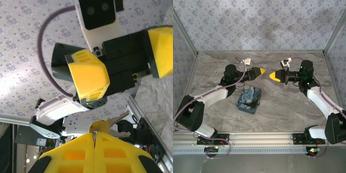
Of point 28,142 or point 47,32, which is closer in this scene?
point 47,32

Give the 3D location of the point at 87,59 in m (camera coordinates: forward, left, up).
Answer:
(0.124, -0.001, 0.024)

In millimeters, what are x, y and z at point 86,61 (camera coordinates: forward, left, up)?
(119, 0, 21)

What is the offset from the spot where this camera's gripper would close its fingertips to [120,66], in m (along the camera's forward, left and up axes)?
(0.090, -0.039, 0.061)

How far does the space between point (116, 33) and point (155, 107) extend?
0.450 metres

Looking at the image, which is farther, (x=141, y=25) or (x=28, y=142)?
(x=28, y=142)

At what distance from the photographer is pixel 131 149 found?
0.221 ft

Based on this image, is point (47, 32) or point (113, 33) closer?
point (113, 33)

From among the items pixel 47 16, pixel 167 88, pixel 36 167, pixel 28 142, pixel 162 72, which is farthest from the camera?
pixel 28 142

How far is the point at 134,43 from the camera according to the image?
0.587 feet

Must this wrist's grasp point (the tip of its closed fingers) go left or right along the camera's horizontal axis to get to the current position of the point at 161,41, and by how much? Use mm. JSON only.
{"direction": "right", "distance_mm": 71}

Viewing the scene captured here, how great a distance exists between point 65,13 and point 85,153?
2.319ft

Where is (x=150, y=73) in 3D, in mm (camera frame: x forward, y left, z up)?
(194, -90, 19)

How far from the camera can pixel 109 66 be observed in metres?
0.182

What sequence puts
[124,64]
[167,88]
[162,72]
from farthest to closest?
[167,88]
[124,64]
[162,72]

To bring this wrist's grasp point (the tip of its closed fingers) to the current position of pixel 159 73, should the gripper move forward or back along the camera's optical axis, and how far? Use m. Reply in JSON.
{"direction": "forward", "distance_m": 0.070}

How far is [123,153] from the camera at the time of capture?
70mm

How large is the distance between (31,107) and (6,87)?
0.583ft

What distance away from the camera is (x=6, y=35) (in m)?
0.700

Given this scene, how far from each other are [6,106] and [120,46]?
85.4 cm

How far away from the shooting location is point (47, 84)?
31.21 inches

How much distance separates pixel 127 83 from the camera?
18.4 centimetres

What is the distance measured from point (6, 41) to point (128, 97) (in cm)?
71.6

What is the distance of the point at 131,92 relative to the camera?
81.8 cm

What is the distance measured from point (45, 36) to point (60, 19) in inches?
4.23

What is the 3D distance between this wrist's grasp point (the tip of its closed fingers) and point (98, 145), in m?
0.021

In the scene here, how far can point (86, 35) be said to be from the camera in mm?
186
